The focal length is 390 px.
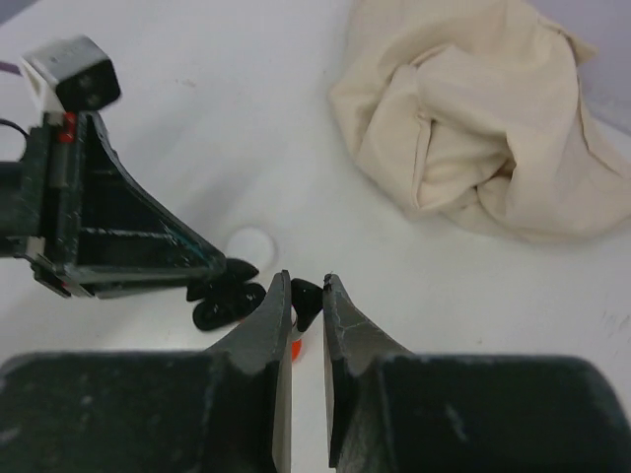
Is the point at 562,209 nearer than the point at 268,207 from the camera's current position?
Yes

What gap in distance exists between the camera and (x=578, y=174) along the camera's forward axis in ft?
1.247

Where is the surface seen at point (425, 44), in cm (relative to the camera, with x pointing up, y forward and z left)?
(19.7, 39.1, -11.2)

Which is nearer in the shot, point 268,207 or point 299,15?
point 268,207

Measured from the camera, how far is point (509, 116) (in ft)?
1.062

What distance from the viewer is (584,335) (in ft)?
1.239

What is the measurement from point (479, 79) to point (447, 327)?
9.68 inches

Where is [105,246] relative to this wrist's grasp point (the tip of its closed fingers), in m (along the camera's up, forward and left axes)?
(0.012, 0.060, 0.113)

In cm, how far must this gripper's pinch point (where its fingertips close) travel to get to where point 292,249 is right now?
25.3

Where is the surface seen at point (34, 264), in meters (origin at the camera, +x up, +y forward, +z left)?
(-0.014, 0.192, 0.142)

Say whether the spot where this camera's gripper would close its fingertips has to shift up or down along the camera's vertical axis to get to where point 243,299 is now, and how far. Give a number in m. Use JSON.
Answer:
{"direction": "down", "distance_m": 0.021}

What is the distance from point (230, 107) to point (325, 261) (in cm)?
22.7

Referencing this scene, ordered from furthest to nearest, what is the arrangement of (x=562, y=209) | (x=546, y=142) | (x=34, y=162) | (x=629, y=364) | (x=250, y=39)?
(x=250, y=39) > (x=629, y=364) > (x=562, y=209) > (x=546, y=142) > (x=34, y=162)

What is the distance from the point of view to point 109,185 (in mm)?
222

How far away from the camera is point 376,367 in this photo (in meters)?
0.041

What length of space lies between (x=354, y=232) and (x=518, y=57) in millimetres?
243

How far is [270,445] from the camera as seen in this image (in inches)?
2.69

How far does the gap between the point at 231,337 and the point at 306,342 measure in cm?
29.0

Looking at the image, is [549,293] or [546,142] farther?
[549,293]

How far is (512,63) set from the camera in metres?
0.390

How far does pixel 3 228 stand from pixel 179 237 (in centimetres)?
8.7

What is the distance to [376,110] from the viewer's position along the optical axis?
0.379 metres

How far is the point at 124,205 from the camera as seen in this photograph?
0.222 m

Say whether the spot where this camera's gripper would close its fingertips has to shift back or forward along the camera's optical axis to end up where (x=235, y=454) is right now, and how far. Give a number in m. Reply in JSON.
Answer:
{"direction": "back", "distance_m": 0.098}

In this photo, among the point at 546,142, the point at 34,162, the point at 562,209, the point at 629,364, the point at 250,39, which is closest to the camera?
the point at 34,162

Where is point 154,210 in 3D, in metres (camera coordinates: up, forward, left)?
(0.016, 0.226, 0.095)

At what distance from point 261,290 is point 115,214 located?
0.096 m
